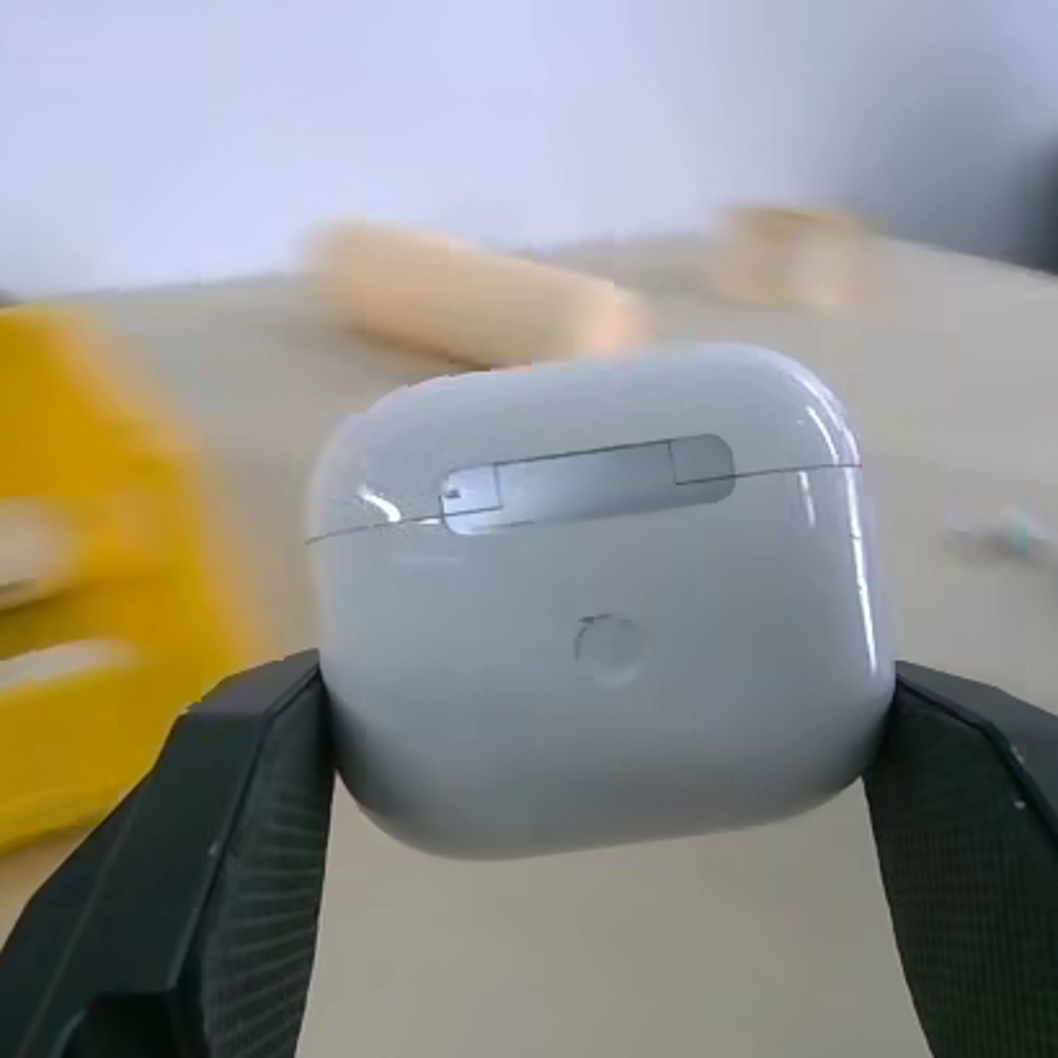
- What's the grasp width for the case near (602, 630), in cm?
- 4.9 cm.
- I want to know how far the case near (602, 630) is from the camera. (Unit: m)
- 0.090 m.
